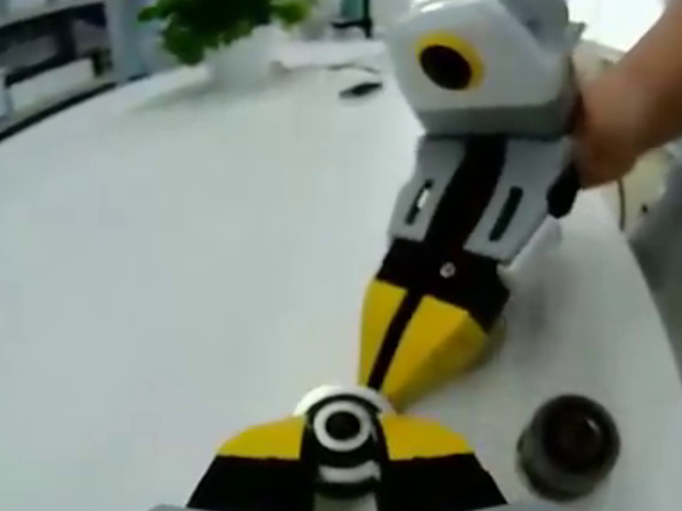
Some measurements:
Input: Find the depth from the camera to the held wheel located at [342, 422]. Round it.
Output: The held wheel located at [342, 422] is at a depth of 13 centimetres.
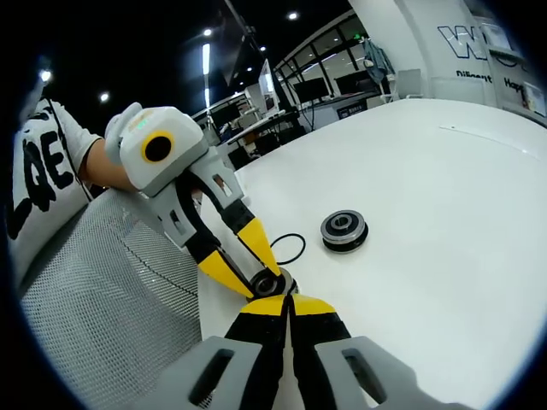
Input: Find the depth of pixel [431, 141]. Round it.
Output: Pixel [431, 141] is at a depth of 25 centimetres.
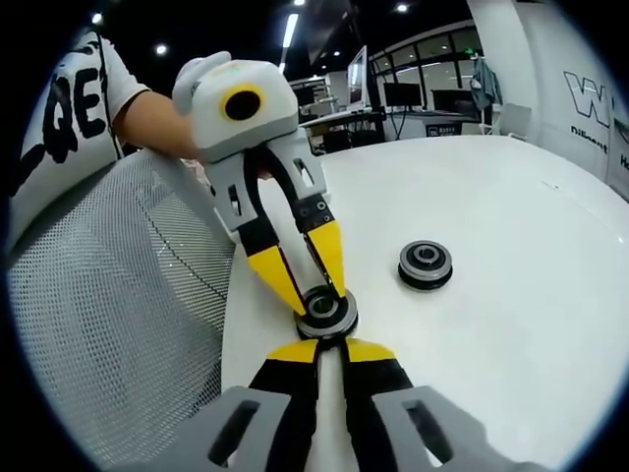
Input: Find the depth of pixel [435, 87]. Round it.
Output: Pixel [435, 87] is at a depth of 251 centimetres.
